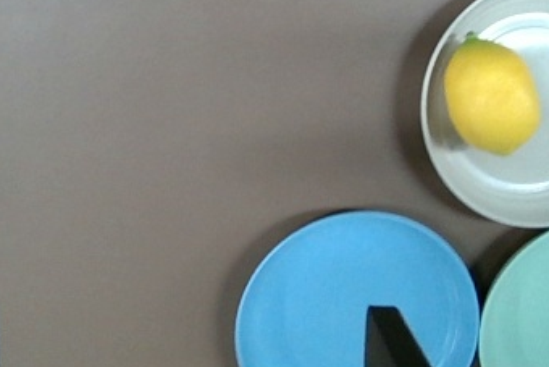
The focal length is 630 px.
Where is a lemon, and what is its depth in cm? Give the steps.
Position in the image: (491, 84)
Endpoints: (474, 147), (509, 49)
Size in the image = √((509 - 474)² + (147 - 49)²) = 104 px
Actual size ≈ 7.4 cm
Depth = focal length × actual size / size in the image = 630 × 7.4 / 104 = 44.8 cm
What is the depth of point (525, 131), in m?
0.443
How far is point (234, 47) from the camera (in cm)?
49.1
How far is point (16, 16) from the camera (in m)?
0.481
